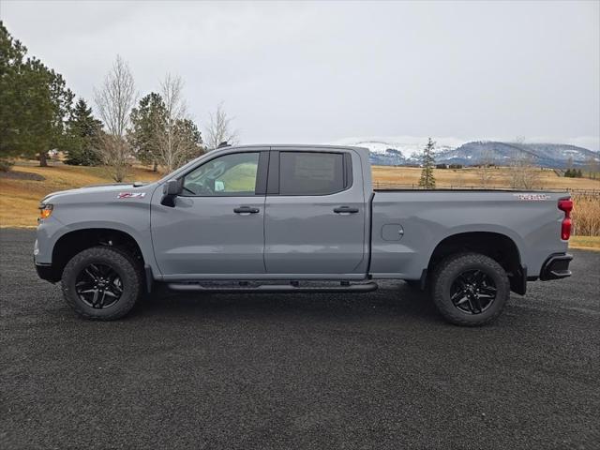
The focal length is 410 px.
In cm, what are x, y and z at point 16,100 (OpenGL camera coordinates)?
(-1456, 638, -2105)

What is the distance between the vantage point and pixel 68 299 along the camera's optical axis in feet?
14.5

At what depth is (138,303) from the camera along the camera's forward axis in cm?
509

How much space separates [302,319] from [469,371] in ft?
6.15

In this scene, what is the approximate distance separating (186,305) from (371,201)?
2662 mm

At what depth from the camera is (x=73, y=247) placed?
185 inches

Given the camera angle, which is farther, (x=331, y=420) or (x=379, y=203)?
(x=379, y=203)

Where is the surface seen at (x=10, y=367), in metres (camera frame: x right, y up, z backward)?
(-2.40, -1.19, -3.40)

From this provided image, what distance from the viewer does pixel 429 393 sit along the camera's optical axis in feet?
10.2

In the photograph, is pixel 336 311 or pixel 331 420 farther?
pixel 336 311

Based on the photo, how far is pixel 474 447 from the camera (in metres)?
2.47

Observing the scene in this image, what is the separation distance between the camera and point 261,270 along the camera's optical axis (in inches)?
174

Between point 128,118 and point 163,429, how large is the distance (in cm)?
2995

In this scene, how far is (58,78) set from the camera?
1590 inches

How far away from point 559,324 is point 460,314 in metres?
1.21

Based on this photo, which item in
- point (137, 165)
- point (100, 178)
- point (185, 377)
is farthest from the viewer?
point (137, 165)

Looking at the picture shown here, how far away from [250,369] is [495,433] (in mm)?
1853

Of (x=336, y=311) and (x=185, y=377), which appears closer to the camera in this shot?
(x=185, y=377)

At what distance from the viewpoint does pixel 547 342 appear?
410cm

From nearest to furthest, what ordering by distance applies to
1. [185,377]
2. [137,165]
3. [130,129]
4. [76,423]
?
[76,423] → [185,377] → [130,129] → [137,165]

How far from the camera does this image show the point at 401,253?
4.36 m

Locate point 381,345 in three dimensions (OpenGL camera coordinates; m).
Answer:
(0.78, -1.17, -3.97)

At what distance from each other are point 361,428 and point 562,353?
7.84ft
